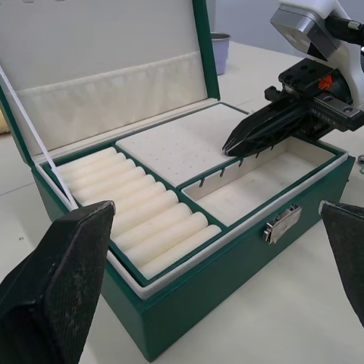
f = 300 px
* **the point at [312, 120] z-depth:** 10.3 inches
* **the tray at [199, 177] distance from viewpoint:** 9.4 inches
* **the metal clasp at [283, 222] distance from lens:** 8.1 inches
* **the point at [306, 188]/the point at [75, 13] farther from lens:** the point at [75, 13]
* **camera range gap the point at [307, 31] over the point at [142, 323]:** 1.6 inches
